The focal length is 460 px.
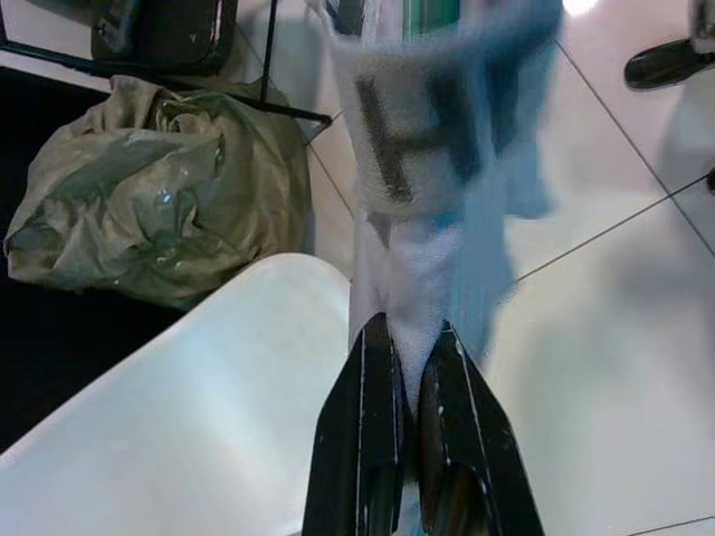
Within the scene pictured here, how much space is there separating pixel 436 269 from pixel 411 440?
0.030 m

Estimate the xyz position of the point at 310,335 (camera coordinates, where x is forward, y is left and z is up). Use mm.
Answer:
(730, 79, -112)

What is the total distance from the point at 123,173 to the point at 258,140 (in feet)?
0.932

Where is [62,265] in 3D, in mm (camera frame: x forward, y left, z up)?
(781, 518, 2)

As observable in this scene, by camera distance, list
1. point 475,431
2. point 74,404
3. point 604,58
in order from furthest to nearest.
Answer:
point 604,58
point 74,404
point 475,431

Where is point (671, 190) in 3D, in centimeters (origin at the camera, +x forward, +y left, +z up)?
(82.9, -58.3, 14.2)

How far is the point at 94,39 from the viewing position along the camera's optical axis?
0.890m

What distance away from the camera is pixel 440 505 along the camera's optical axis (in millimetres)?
69

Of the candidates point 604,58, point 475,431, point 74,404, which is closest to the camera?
point 475,431

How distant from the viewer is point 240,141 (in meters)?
0.944

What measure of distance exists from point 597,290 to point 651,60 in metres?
0.431

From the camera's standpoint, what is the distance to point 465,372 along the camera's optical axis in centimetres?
7.7

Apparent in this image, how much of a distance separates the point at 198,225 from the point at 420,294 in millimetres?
912

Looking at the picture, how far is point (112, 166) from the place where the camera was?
805mm

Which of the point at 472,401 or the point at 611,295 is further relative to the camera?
the point at 611,295

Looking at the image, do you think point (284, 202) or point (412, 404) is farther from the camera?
point (284, 202)

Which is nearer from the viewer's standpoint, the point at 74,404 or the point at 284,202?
the point at 74,404

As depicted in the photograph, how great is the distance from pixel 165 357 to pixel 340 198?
55.4 centimetres

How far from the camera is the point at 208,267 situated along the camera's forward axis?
3.132 feet

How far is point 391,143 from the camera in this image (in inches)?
2.86

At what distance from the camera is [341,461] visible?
2.56 inches

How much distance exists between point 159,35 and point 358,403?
3.204 feet

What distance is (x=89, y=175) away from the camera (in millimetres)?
804
